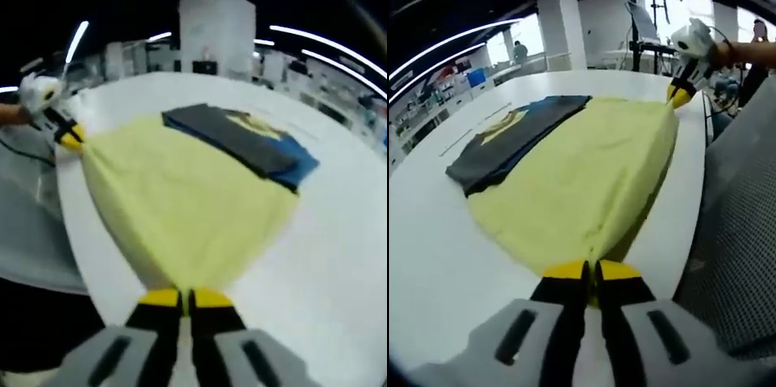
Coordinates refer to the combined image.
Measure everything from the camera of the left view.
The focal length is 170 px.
1. From where this photo was taken, how far away is the surface at <112, 105>?
The surface at <112, 105> sits about 52.5 cm away.
2. From where this photo was taken, how far away is the yellow garment at <184, 209>?
The yellow garment at <184, 209> sits about 16.9 cm away.
3. From where this photo was taken, how far away is the surface at <54, 139>?
The surface at <54, 139> sits about 22.9 cm away.
4. From where this photo was taken, how far away is the surface at <307, 244>?
The surface at <307, 244> sits about 15.3 cm away.
